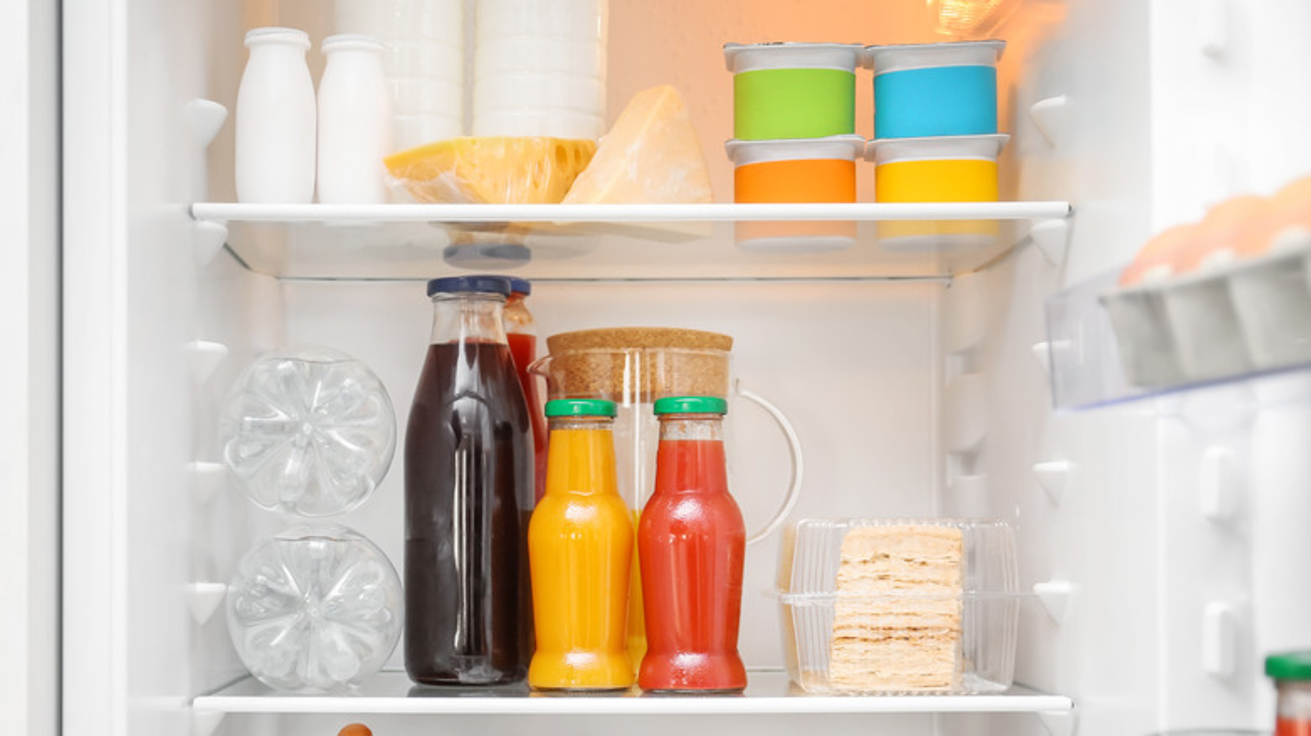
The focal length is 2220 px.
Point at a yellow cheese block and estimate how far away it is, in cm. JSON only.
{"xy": [491, 168], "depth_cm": 132.0}
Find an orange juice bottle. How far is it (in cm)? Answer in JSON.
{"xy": [582, 557], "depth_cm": 129.3}
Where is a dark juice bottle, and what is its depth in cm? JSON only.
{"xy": [466, 496], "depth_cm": 132.5}
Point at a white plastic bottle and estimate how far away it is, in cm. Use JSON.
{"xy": [276, 120], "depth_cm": 131.7}
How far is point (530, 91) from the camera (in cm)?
135.4
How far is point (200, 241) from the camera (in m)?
1.317
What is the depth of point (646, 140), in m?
1.331
